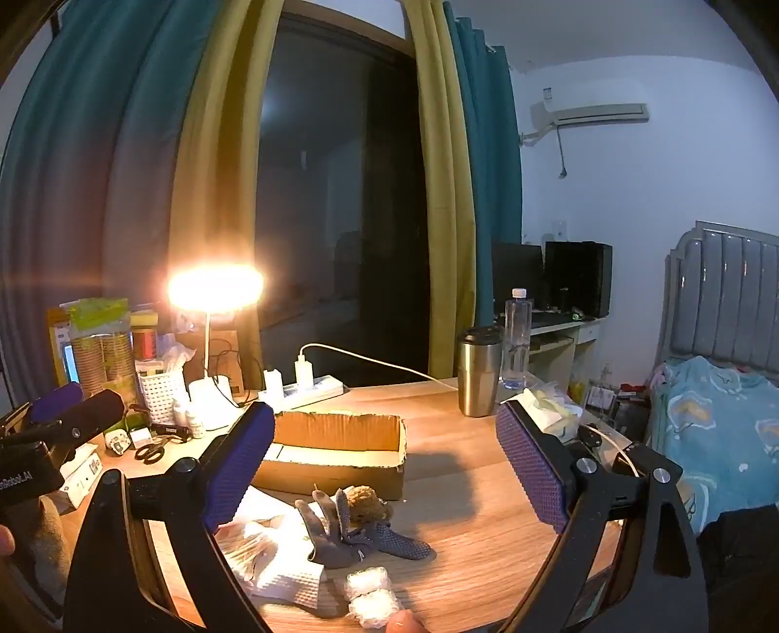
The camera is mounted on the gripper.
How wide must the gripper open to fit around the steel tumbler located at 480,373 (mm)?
roughly 79 mm
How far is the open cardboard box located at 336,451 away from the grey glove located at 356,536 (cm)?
Best guess: 20.5 cm.
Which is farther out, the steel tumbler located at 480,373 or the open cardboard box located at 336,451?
My answer is the steel tumbler.
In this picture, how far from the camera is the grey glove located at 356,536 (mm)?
I'd estimate 254 mm.
